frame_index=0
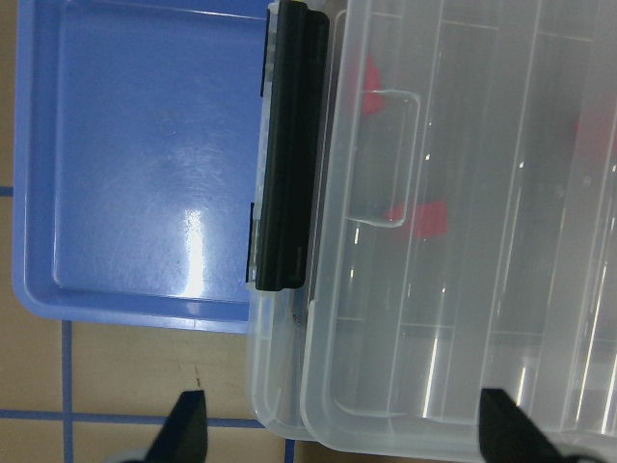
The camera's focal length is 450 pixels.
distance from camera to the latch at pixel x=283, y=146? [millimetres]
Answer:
The latch at pixel x=283, y=146 sits about 275 mm away.
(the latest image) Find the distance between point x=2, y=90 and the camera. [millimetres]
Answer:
The depth is 429 mm.
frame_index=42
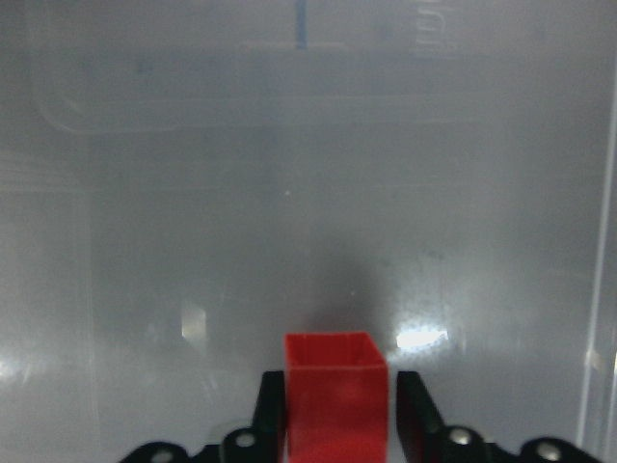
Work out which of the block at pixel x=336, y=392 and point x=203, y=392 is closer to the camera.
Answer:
Pretty sure it's the block at pixel x=336, y=392.
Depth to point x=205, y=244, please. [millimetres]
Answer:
That's 160 mm.
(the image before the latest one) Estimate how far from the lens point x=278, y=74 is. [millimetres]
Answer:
270 mm.
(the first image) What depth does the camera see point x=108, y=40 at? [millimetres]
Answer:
427 mm or so.
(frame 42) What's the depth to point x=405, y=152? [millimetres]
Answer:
Close to 163 mm.
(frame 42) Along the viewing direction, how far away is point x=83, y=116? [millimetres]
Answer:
Looks like 151 mm.
